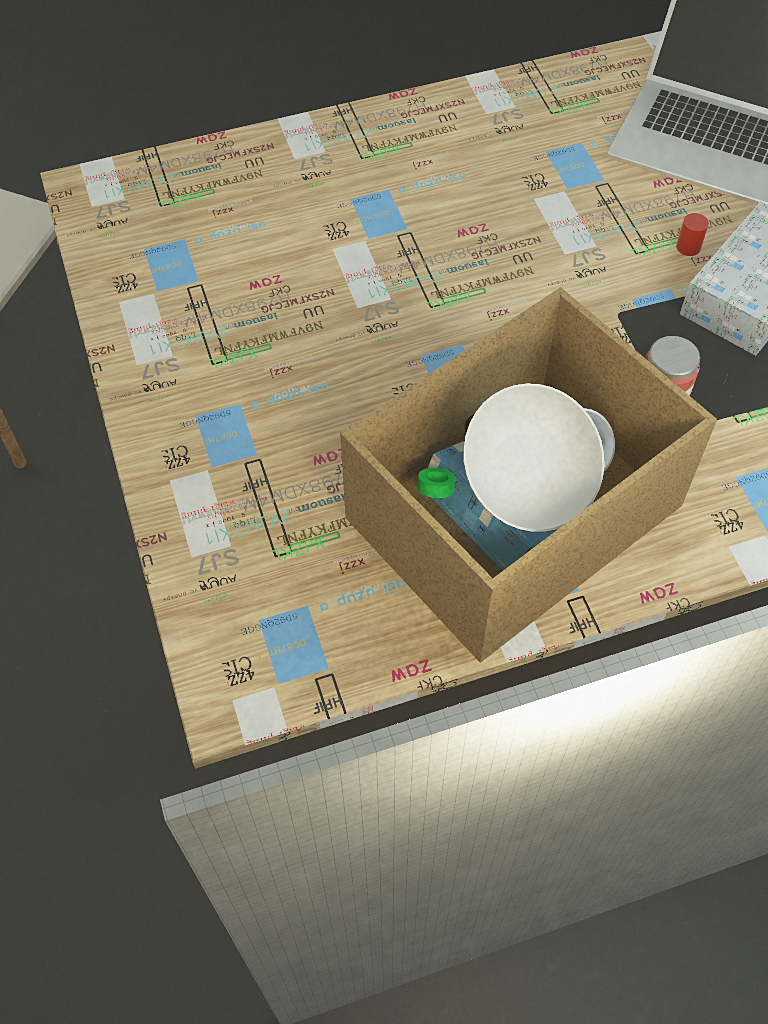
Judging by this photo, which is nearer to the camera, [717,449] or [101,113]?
[717,449]

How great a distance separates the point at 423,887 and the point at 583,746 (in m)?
0.432

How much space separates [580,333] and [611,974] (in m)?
1.242

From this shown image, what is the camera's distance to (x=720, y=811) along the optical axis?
1802mm

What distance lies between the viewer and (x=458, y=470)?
166.8 cm

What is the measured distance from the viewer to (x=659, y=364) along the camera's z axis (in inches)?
67.70

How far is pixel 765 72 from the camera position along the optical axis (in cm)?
213.4

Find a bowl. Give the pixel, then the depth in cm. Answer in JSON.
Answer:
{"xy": [533, 457], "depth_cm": 159.5}

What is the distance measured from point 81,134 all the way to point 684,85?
6.184ft

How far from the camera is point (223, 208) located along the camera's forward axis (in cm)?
205.9

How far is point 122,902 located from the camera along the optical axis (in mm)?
2261

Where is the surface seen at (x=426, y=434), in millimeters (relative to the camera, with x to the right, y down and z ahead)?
(61, -112, 1690)

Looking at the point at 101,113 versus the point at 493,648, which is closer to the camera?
the point at 493,648

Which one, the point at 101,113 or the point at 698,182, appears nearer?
the point at 698,182

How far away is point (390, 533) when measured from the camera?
1606 millimetres

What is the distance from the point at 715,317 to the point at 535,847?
884mm

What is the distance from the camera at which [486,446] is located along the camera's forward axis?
5.176 ft

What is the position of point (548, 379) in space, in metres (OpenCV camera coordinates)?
(0.256, -0.206, 1.821)
